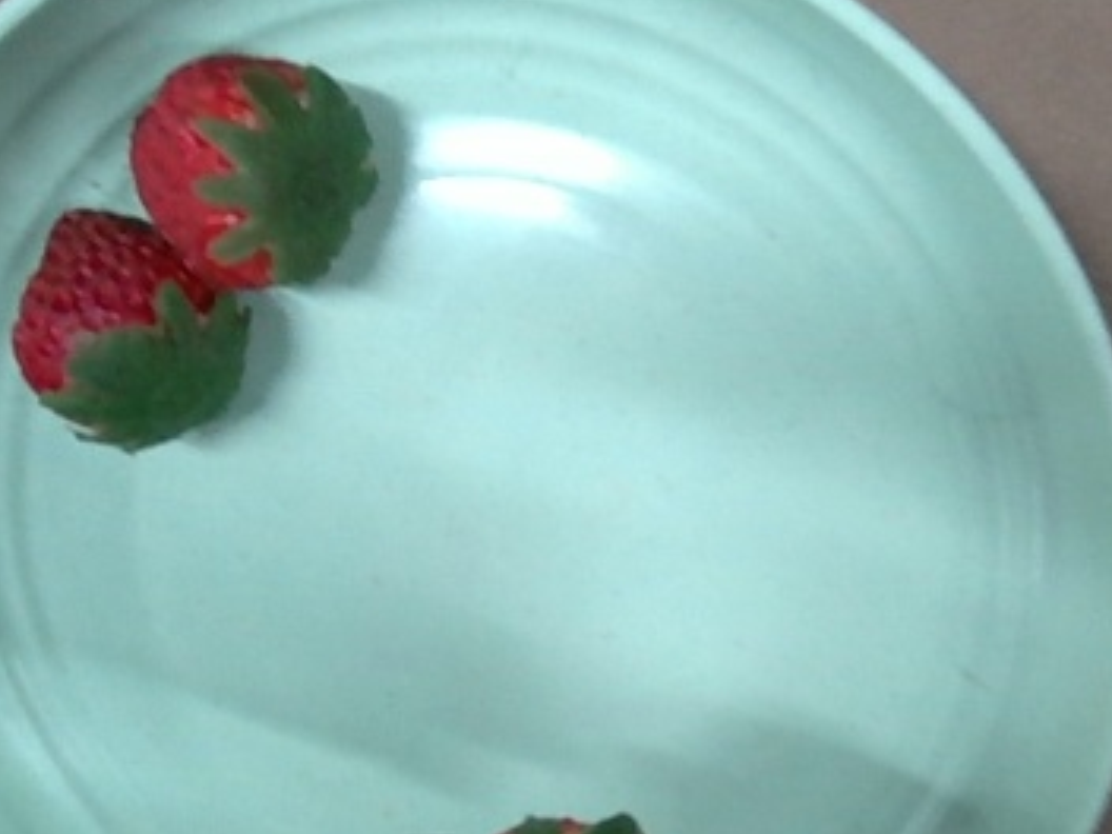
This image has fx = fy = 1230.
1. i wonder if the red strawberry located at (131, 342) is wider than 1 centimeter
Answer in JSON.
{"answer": true}
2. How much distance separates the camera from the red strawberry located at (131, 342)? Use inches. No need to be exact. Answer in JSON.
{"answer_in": 7}
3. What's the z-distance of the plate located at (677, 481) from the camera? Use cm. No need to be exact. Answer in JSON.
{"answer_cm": 19}
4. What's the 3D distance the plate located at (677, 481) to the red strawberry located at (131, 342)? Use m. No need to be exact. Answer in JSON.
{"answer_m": 0.08}
